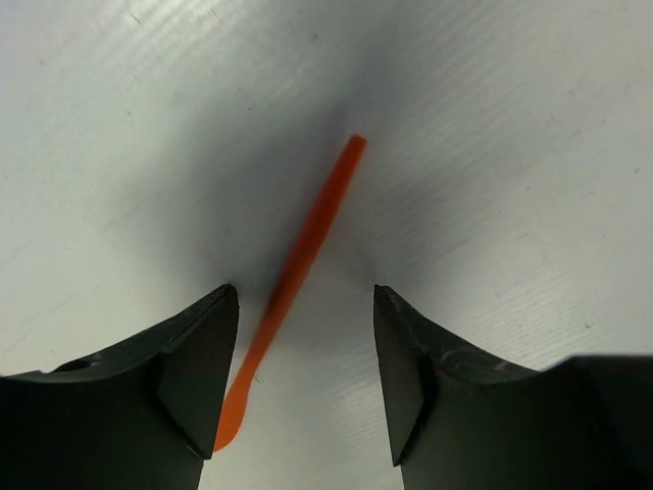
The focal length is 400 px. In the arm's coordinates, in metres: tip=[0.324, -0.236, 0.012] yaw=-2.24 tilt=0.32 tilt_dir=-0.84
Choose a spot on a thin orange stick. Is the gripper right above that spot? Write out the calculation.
Thin orange stick: at (318, 224)
Where the gripper would land: (304, 291)
Offset right in the image ≈ 0.006 m
Offset up in the image ≈ 0.029 m
Image right, in the arm's axes = (cos(yaw), sin(yaw)) = (cos(-2.24), sin(-2.24)) = (-0.620, -0.784)
Image up, in the arm's axes = (-sin(yaw), cos(yaw)) = (0.784, -0.620)
Move = offset right · image right + offset up · image up = 0.006 · (-0.620, -0.784) + 0.029 · (0.784, -0.620) = (0.019, -0.023) m
Target = tip + move = (0.324, -0.236) + (0.019, -0.023) = (0.343, -0.259) m
Length of the move = √(0.019² + (-0.023)²) = 0.030 m
Lined up (within 0.02 m)? 0.030 ≥ 0.02, so no
